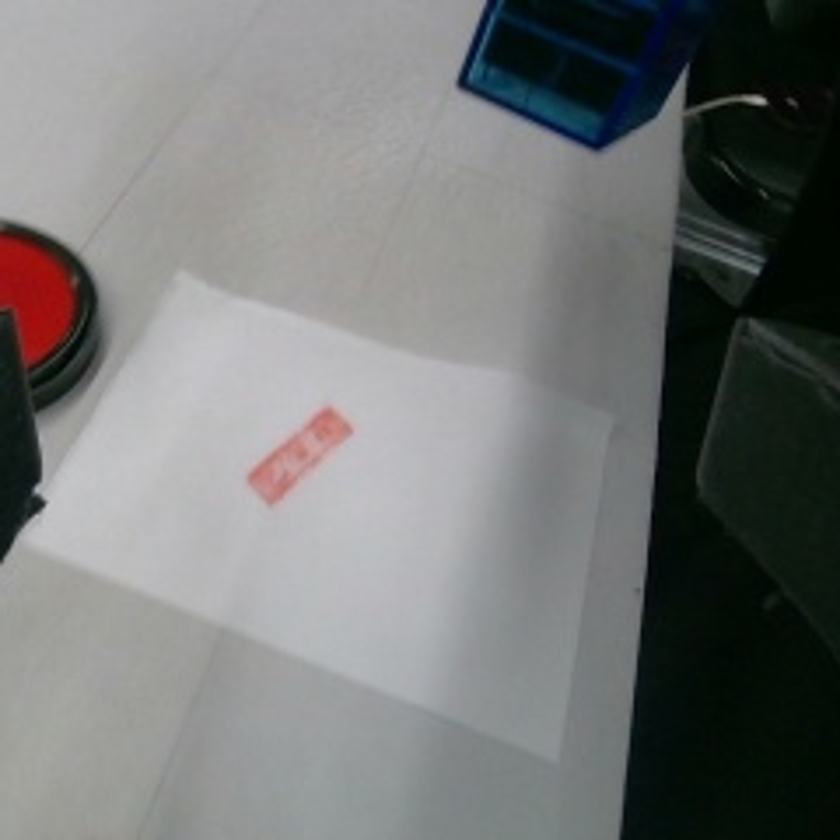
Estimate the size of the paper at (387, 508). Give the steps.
Actual size ≈ 14.9 cm
Edge pixels: (108, 394), (584, 589)
Size in the image = √((584 - 108)² + (589 - 394)²) = 514 px
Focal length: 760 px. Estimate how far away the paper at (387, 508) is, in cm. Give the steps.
Distance from the camera = focal length × actual size / size in the image = 760 × 14.9 / 514 = 22.0 cm
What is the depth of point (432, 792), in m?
0.18
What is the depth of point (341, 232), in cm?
27.5
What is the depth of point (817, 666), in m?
0.22
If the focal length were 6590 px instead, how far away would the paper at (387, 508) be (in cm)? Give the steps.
Distance from the camera = focal length × actual size / size in the image = 6590 × 14.9 / 514 = 191.0 cm
